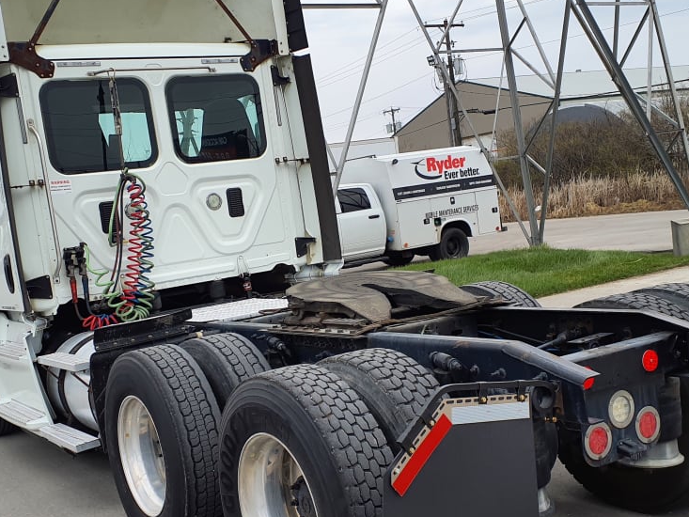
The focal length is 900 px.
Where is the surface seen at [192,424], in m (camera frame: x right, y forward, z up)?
(-0.69, 4.05, -0.75)

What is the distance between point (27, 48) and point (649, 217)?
22.8 metres

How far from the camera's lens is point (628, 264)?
535 inches

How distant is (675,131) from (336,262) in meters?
10.6

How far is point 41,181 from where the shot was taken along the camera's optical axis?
5689mm

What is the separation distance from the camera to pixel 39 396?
230 inches

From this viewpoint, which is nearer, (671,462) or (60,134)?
(671,462)

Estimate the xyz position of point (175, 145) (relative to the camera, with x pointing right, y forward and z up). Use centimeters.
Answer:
(-116, 617, 78)

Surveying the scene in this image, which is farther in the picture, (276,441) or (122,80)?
(122,80)

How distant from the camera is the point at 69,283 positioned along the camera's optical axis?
18.9 ft

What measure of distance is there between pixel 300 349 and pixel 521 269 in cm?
1004

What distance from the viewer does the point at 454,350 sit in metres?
3.53

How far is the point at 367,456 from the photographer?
3.01m

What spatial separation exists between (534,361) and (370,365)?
0.60 m

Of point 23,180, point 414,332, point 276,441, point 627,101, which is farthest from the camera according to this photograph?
point 627,101

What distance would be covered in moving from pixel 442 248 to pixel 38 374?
569 inches

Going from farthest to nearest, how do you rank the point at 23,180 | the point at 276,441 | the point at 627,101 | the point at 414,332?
the point at 627,101 → the point at 23,180 → the point at 414,332 → the point at 276,441

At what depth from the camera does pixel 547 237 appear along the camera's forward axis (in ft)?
77.7

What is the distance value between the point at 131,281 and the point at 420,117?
220ft

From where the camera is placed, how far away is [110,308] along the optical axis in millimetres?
5896

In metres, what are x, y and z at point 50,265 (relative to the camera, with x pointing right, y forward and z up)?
(-1.88, 5.69, -0.05)

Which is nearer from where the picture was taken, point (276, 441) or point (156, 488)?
point (276, 441)

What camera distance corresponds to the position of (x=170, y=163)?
20.1 ft
